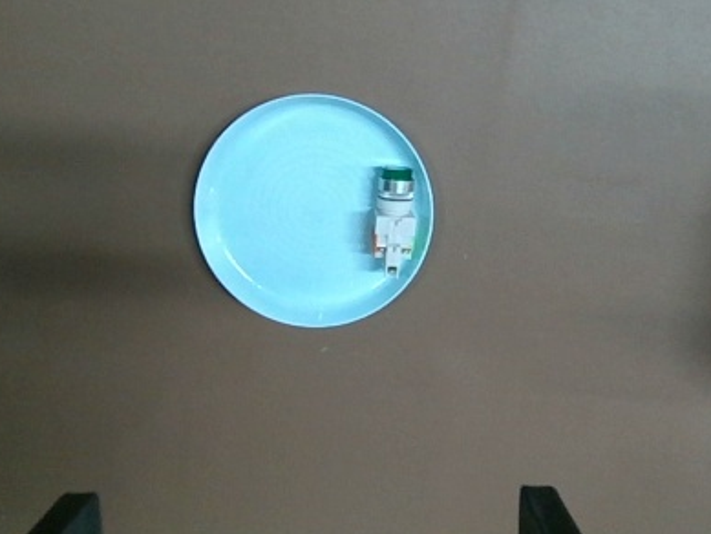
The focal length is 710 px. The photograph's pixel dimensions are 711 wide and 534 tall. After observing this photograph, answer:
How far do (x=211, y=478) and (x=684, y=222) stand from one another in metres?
0.46

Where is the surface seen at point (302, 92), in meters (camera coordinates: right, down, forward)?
(-0.041, -0.134, 0.538)

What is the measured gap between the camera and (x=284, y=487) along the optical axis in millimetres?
641

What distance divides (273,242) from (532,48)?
0.25 meters

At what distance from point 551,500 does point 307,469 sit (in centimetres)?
51.9

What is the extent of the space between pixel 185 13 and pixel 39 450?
1.308ft

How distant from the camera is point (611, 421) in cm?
62.0

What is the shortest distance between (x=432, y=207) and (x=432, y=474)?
0.25m

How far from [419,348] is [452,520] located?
0.17 meters

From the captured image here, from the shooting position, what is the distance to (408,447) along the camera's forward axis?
62.8 centimetres

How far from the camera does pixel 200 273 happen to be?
58.1 centimetres

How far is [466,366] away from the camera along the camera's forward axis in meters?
0.60

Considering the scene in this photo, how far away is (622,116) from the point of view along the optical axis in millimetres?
542

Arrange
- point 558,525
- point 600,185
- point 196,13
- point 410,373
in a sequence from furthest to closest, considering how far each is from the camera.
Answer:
point 410,373, point 600,185, point 196,13, point 558,525

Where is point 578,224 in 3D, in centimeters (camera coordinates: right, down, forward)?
(17.9, -3.5, 56.8)

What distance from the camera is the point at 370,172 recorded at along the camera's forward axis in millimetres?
553

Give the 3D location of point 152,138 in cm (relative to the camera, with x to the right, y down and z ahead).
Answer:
(-15.8, -10.1, 54.9)

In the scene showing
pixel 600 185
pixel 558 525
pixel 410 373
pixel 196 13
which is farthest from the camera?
pixel 410 373

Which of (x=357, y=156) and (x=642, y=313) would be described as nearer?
(x=357, y=156)

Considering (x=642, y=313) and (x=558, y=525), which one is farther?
(x=642, y=313)

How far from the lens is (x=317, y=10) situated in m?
0.52

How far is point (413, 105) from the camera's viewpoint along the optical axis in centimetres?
54.0

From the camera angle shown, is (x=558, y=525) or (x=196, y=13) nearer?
(x=558, y=525)
